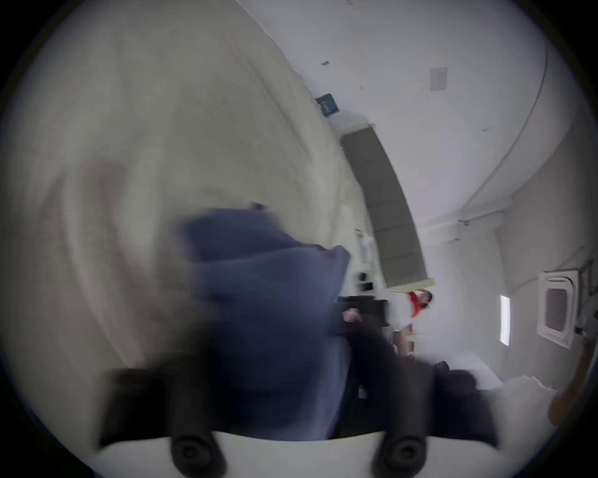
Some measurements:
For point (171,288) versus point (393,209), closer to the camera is point (171,288).
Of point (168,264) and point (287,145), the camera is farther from point (287,145).
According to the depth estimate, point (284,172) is 0.16 meters from the camera.
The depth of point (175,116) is 0.07 meters.
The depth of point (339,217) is 0.28 meters.
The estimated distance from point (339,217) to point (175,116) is 0.26 meters.
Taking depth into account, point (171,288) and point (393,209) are 0.63 meters apart.
